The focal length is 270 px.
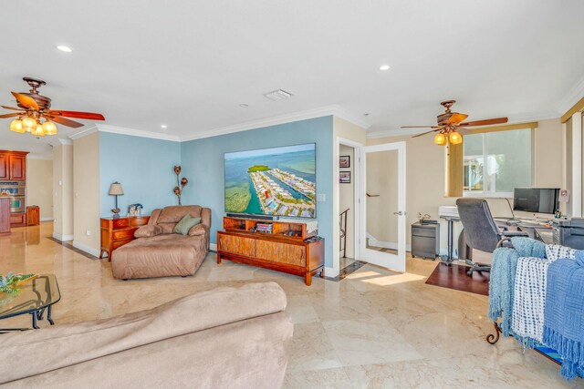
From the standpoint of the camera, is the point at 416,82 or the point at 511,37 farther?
the point at 416,82

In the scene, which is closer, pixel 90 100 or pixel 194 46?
pixel 194 46

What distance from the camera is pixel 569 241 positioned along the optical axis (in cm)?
268

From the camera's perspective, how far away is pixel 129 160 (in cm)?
524

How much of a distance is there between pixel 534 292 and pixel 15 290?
3.92 m

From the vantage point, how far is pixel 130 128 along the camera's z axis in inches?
203

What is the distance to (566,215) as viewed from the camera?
383cm

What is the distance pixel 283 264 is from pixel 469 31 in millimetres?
3217

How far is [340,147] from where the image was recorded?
15.9 ft

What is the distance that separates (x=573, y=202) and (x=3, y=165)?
13125 millimetres

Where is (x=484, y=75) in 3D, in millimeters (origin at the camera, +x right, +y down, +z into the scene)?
(1994, -1235, 2820)

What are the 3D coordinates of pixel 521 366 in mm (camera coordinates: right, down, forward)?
(1683, 1265, 2002)

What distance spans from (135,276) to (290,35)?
3.62 m

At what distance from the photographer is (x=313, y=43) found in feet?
7.27

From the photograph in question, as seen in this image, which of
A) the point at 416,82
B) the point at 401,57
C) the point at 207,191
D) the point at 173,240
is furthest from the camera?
the point at 207,191

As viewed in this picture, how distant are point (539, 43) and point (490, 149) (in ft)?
9.77

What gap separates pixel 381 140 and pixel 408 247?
221 centimetres

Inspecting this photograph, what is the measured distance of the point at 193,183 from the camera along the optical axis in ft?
19.1

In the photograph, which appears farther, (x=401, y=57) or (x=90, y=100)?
(x=90, y=100)

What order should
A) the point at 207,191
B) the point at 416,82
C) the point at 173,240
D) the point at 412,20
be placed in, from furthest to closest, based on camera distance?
the point at 207,191 → the point at 173,240 → the point at 416,82 → the point at 412,20

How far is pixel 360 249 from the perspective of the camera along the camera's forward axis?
4.69 metres

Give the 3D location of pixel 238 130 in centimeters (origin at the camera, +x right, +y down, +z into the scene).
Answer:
(-98, -117, 499)

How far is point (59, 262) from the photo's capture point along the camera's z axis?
464cm
